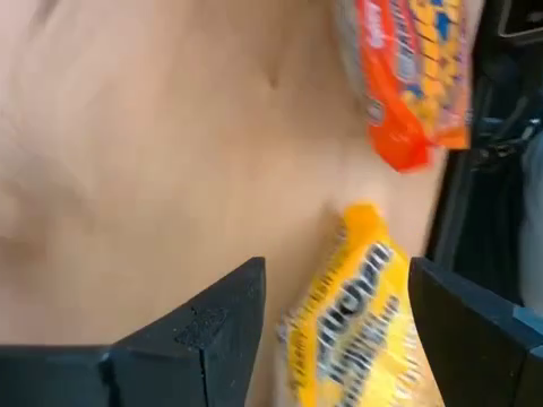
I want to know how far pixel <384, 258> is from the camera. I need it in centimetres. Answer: 18.6 centimetres
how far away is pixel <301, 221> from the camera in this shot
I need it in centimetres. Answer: 18.8 centimetres
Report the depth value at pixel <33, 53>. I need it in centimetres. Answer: 12.8 centimetres
